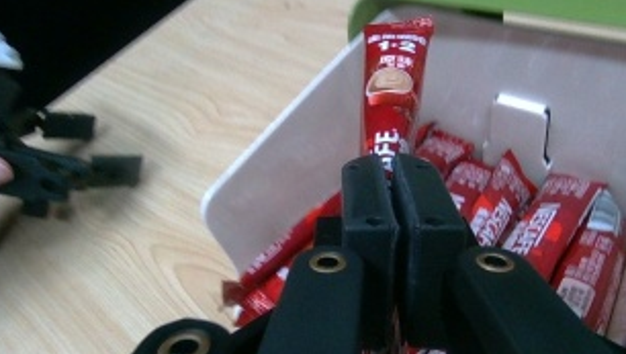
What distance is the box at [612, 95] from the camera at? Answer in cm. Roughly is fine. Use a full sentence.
Along the camera's viewing axis, the box at [612, 95] is 17 cm out.
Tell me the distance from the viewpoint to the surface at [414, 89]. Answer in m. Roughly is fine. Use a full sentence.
The range from the camera to the surface at [414, 89] is 0.14 m.
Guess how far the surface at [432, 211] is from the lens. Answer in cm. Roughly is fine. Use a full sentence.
From where the picture was taken, the surface at [432, 211] is about 8 cm away.
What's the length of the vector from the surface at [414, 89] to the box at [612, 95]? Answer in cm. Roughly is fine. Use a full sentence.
The distance separating the surface at [414, 89] and the box at [612, 95] is roughly 9 cm.
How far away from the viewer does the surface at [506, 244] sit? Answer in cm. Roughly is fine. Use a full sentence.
The range from the camera to the surface at [506, 244] is 17 cm.
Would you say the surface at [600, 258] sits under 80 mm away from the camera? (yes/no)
No.
